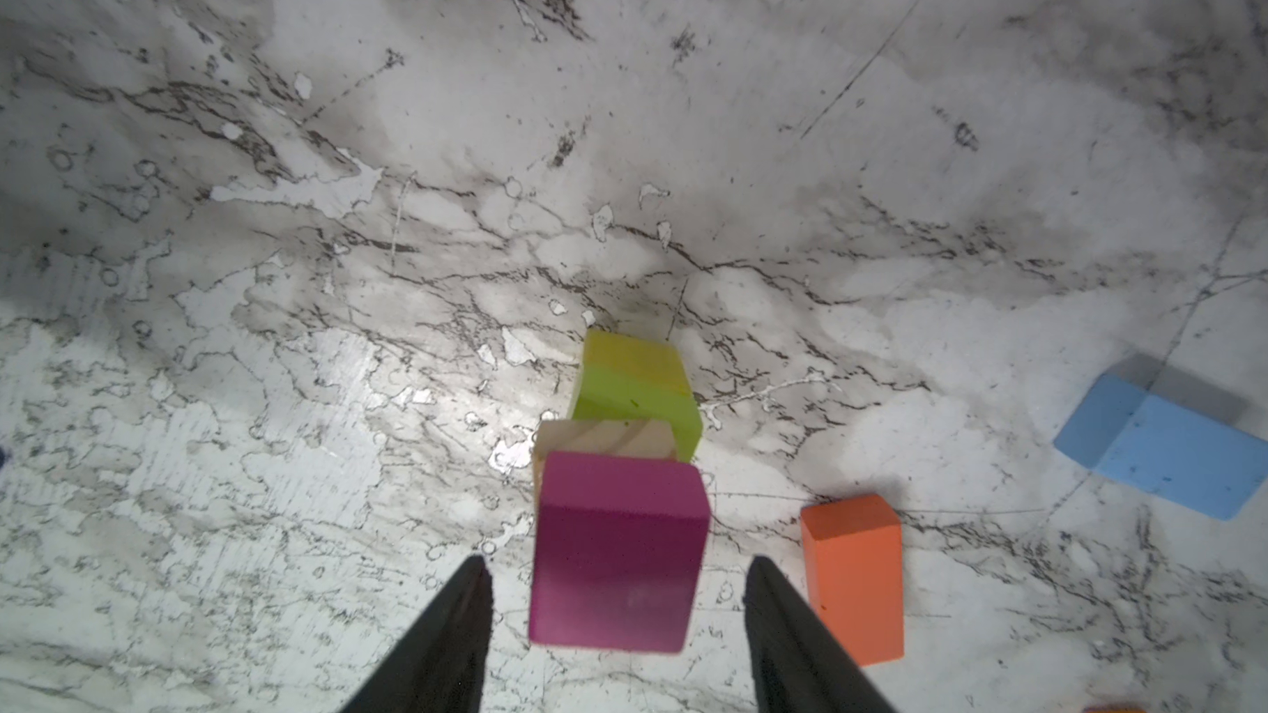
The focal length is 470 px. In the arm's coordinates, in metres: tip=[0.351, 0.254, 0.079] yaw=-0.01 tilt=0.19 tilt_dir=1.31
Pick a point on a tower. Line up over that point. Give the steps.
Tower: pixel (634, 394)
Spot straight below the gripper: (616, 585)
Gap right in the picture ≈ 0.006 m
Gap up in the picture ≈ 0.027 m
Picture right, in the arm's axes = (cos(yaw), sin(yaw)) = (cos(-0.01), sin(-0.01)) = (1.000, -0.010)
Picture up, in the arm's axes = (-sin(yaw), cos(yaw)) = (0.010, 1.000)
Move = gap right · picture right + gap up · picture up = 0.006 · (1.000, -0.010) + 0.027 · (0.010, 1.000) = (0.006, 0.027) m
Target = tip + move = (0.351, 0.254) + (0.006, 0.027) = (0.357, 0.281) m
Length of the move = √(0.006² + 0.027²) = 0.028 m
Lined up before the move (within 0.02 m)? 0.028 ≥ 0.02, so no
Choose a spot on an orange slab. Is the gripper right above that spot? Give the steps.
Orange slab: pixel (854, 576)
Spot straight below the gripper: (616, 585)
Gap right in the picture ≈ 0.086 m
Gap up in the picture ≈ -0.051 m
Picture right, in the arm's axes = (cos(yaw), sin(yaw)) = (cos(-0.01), sin(-0.01)) = (1.000, -0.010)
Picture up, in the arm's axes = (-sin(yaw), cos(yaw)) = (0.010, 1.000)
Move = gap right · picture right + gap up · picture up = 0.086 · (1.000, -0.010) + (-0.051) · (0.010, 1.000) = (0.085, -0.052) m
Target = tip + move = (0.351, 0.254) + (0.085, -0.052) = (0.436, 0.202) m
Length of the move = √(0.085² + (-0.052)²) = 0.100 m
Lined up (within 0.02 m)? 0.100 ≥ 0.02, so no
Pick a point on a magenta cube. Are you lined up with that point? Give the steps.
Magenta cube: pixel (617, 562)
Spot straight below the gripper: (616, 585)
Gap right in the picture ≈ 0.000 m
Gap up in the picture ≈ 0.015 m
Picture right, in the arm's axes = (cos(yaw), sin(yaw)) = (cos(-0.01), sin(-0.01)) = (1.000, -0.010)
Picture up, in the arm's axes = (-sin(yaw), cos(yaw)) = (0.010, 1.000)
Move = gap right · picture right + gap up · picture up = 0.000 · (1.000, -0.010) + 0.015 · (0.010, 1.000) = (0.000, 0.015) m
Target = tip + move = (0.351, 0.254) + (0.000, 0.015) = (0.351, 0.269) m
Length of the move = √(0.000² + 0.015²) = 0.015 m
Lined up (within 0.02 m)? 0.015 < 0.02, so yes
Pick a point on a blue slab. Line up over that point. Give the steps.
Blue slab: pixel (1165, 451)
Spot straight below the gripper: (616, 585)
Gap right in the picture ≈ 0.181 m
Gap up in the picture ≈ -0.007 m, after correcting for the viewing angle (in raw pixels, the point is above the landing spot)
Picture right, in the arm's axes = (cos(yaw), sin(yaw)) = (cos(-0.01), sin(-0.01)) = (1.000, -0.010)
Picture up, in the arm's axes = (-sin(yaw), cos(yaw)) = (0.010, 1.000)
Move = gap right · picture right + gap up · picture up = 0.181 · (1.000, -0.010) + (-0.007) · (0.010, 1.000) = (0.181, -0.009) m
Target = tip + move = (0.351, 0.254) + (0.181, -0.009) = (0.532, 0.245) m
Length of the move = √(0.181² + (-0.009)²) = 0.181 m
Lined up before the move (within 0.02 m)? 0.181 ≥ 0.02, so no
